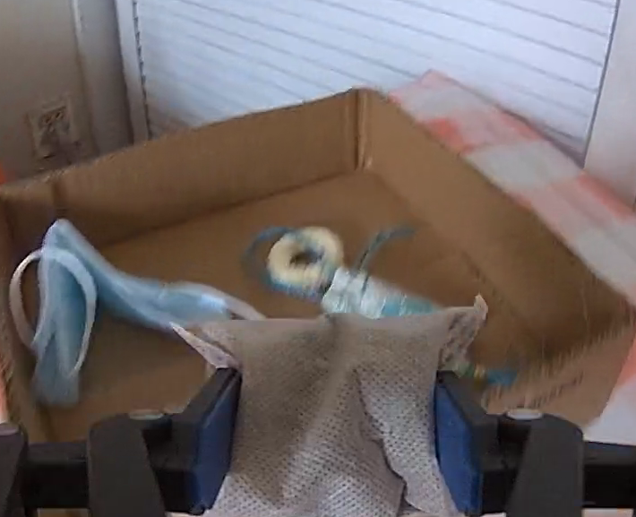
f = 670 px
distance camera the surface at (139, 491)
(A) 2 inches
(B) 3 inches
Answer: B
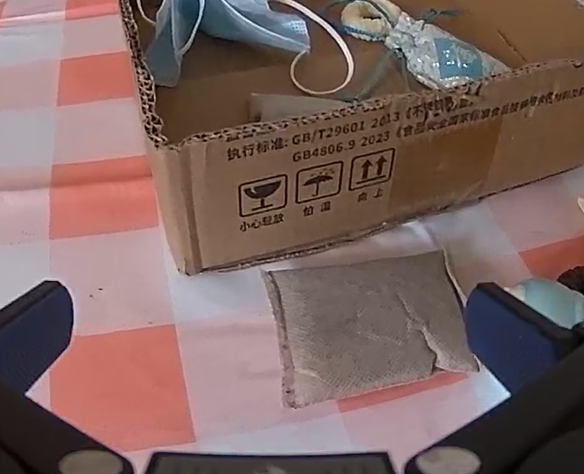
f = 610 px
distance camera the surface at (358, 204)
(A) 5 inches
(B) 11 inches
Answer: B
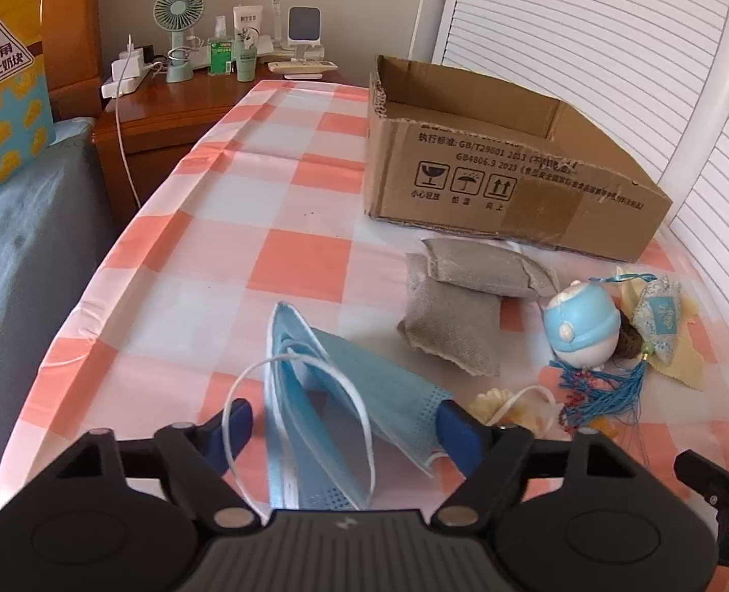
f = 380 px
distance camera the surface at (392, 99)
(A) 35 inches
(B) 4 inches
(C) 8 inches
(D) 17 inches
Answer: D
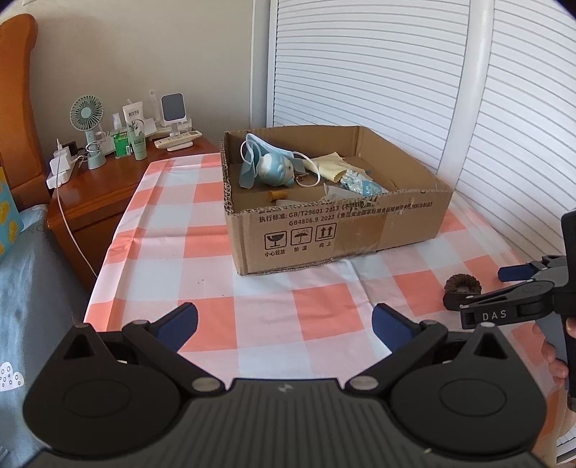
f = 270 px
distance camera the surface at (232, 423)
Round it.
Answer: 2 inches.
